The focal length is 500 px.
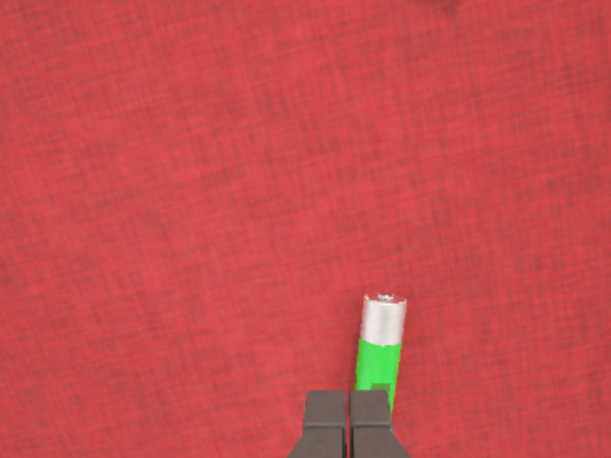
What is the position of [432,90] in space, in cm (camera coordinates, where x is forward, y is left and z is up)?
(16.2, -4.0, 4.2)

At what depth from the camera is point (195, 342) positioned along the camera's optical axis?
0.180 meters

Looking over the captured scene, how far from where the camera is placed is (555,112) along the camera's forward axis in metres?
0.160

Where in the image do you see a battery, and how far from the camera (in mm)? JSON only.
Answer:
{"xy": [381, 342], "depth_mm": 160}

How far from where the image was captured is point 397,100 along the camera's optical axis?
0.163m

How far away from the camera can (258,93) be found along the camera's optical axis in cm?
16.6

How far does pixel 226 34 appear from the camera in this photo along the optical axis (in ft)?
0.537

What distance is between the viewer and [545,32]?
15.7cm

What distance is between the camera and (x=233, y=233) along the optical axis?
173 mm

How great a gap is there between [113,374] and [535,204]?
16.1 centimetres

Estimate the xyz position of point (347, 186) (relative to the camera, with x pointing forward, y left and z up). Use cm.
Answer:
(16.8, -1.4, 1.3)

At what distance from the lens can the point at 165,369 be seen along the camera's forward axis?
18.3 centimetres
